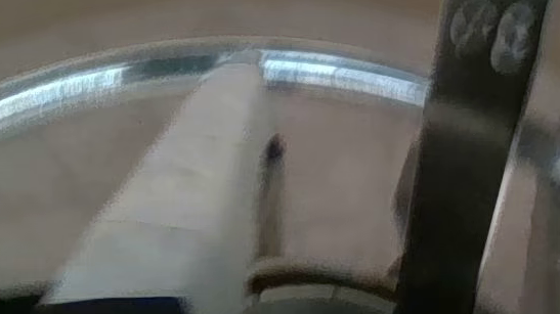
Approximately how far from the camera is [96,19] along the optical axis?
163 millimetres

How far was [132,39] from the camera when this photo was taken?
16.0 cm

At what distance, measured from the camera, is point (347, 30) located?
0.156 meters

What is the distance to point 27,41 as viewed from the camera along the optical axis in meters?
0.163

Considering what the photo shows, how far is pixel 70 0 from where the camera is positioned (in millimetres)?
166
